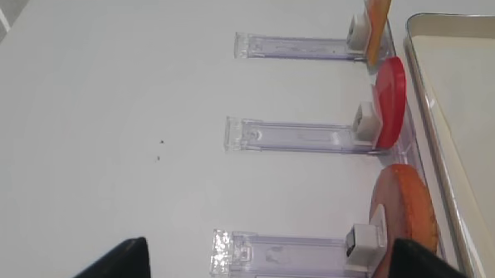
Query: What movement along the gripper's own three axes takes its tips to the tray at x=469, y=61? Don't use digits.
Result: right two hundred thirty-seven millimetres; up three millimetres; forward three hundred seventy-eight millimetres
